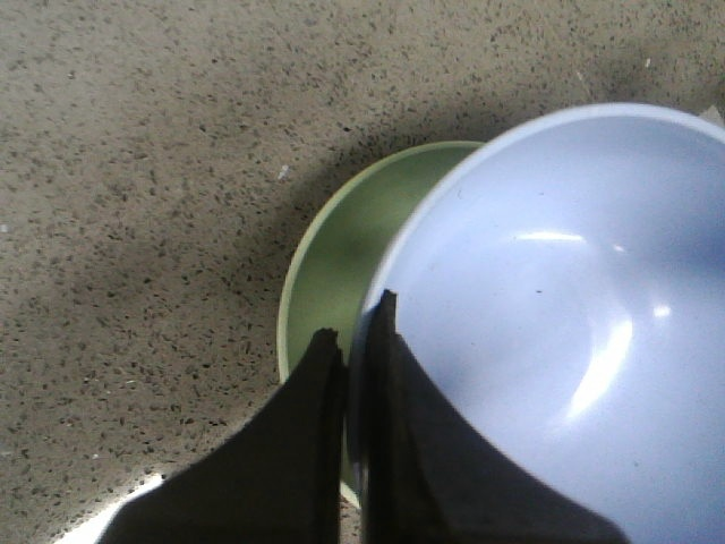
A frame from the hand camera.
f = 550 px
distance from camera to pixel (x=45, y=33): 0.220 metres
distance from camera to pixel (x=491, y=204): 0.159 metres
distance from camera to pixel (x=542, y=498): 0.066 metres
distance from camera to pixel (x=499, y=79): 0.265 metres
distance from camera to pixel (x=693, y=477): 0.168 metres
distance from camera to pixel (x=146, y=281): 0.217 metres
